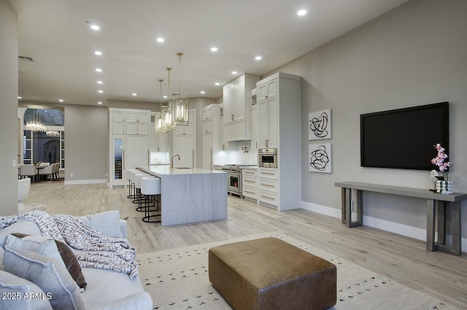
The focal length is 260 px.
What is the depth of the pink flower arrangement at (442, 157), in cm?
310.2
